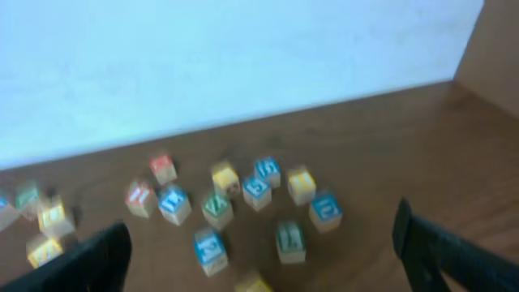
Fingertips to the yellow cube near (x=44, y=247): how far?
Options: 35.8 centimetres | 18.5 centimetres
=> 35.8 centimetres
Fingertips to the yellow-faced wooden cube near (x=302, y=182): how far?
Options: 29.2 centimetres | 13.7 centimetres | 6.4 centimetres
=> 29.2 centimetres
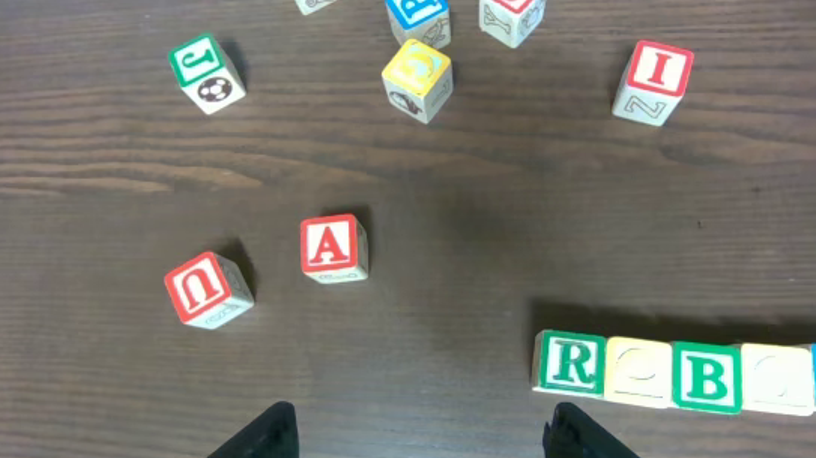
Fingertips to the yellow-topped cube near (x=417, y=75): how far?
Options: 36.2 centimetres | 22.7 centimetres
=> 22.7 centimetres
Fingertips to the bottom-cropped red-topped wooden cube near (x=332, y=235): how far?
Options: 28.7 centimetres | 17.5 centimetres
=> 17.5 centimetres
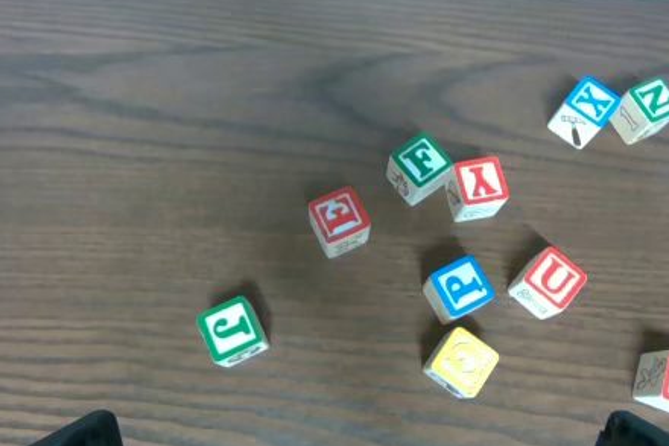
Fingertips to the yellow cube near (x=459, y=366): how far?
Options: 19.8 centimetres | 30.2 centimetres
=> 19.8 centimetres
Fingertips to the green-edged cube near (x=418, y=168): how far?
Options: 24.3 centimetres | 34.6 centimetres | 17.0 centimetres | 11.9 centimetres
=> 24.3 centimetres
